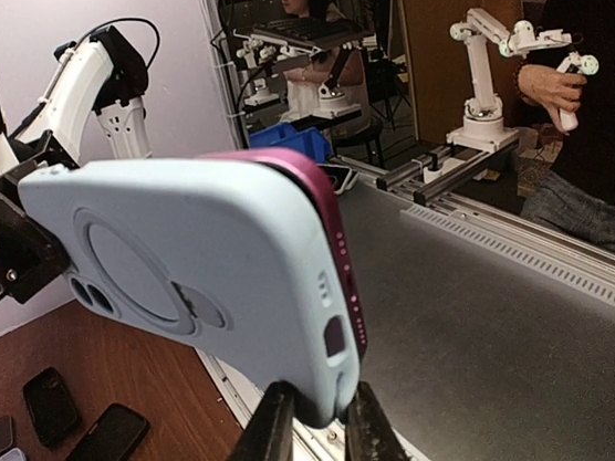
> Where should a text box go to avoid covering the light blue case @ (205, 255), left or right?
right
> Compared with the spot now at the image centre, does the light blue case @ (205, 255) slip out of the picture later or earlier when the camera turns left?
later
